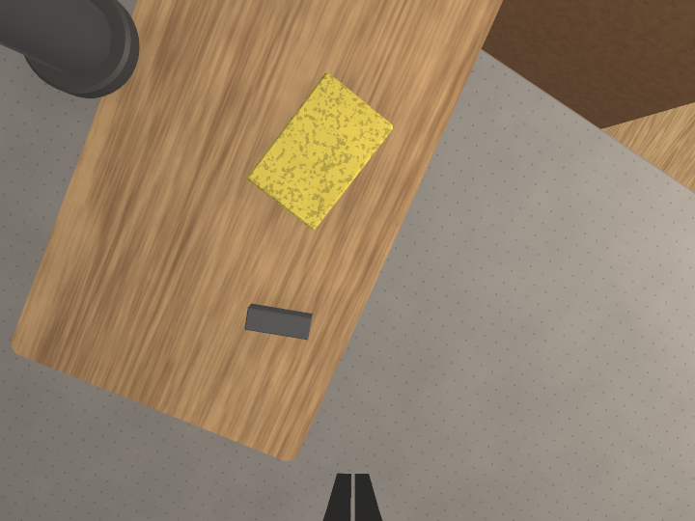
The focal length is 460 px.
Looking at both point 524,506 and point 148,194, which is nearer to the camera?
point 148,194

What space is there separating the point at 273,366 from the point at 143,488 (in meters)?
0.175

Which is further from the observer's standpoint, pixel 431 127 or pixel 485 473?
pixel 485 473

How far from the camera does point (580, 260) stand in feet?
1.406

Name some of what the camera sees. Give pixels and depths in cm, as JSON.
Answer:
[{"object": "sponge", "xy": [319, 151], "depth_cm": 38.0}, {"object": "block", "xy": [278, 321], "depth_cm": 40.9}]

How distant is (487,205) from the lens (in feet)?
1.380

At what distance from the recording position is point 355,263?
0.424 m

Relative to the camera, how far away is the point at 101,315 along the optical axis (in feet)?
1.392

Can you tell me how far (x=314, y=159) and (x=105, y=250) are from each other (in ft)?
0.679

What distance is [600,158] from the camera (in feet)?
1.371

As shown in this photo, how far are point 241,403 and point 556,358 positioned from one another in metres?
0.300

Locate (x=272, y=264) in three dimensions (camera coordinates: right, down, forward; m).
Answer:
(-0.068, 0.004, 0.422)

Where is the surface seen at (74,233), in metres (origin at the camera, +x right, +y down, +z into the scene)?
(-0.243, -0.024, 0.415)

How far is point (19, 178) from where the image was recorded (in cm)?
40.9

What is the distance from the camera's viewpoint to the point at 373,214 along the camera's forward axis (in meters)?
0.419

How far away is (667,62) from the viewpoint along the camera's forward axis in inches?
33.52

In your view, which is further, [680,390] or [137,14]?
[680,390]

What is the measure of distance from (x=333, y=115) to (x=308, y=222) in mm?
89
